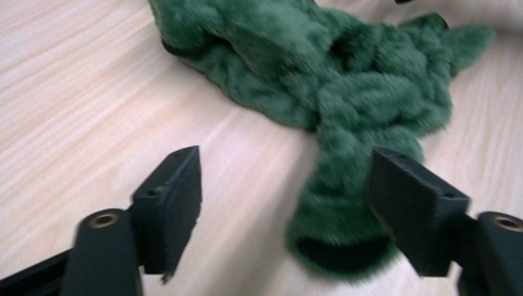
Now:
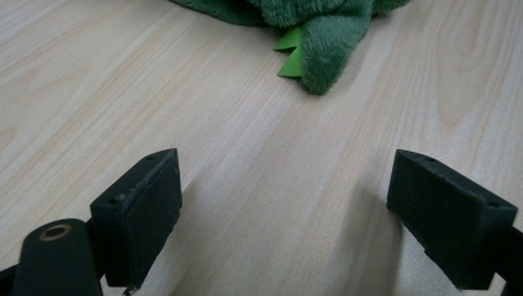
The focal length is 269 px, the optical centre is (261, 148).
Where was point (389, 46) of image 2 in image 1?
hidden
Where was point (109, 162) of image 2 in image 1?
[187, 273]
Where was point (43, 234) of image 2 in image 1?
on the gripper
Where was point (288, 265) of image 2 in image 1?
out of view
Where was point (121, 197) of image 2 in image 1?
on the gripper
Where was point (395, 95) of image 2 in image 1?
hidden
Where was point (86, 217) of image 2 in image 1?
on the gripper
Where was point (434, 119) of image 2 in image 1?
hidden
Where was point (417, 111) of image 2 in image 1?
hidden
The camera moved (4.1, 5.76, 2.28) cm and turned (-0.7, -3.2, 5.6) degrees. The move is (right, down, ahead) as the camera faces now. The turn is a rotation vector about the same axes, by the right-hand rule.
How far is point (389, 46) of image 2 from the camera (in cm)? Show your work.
Same point in image 1: hidden, so can't triangulate
Depth ≈ 14.4 cm
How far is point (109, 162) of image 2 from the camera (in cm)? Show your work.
Same point in image 1: (187, 273)
Lens distortion: small
Without the rotation = (187, 273) rotated by (0.7, 3.2, -5.6) degrees = (215, 273)
Disparity in y = 273 − 162 = 111 px
Pixels from centre = 273 − 148 = 125 px
Depth = (focal length × move down − pixels from centre × move ahead) / disparity = (269 × 5.76 − 125 × 2.28) / 111 = (1549.44 − 285) / 111 = 1264.44 / 111 = 11.4 cm
